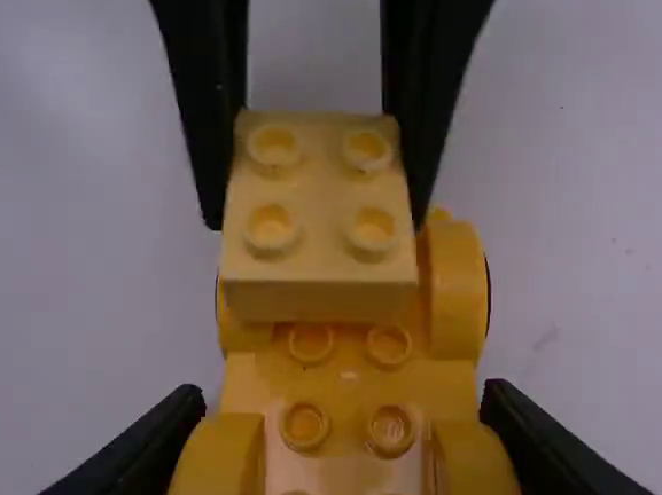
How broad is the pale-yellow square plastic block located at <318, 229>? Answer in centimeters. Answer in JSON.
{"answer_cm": 3.1}
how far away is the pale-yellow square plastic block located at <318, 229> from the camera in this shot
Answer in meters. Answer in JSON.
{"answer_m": 0.075}
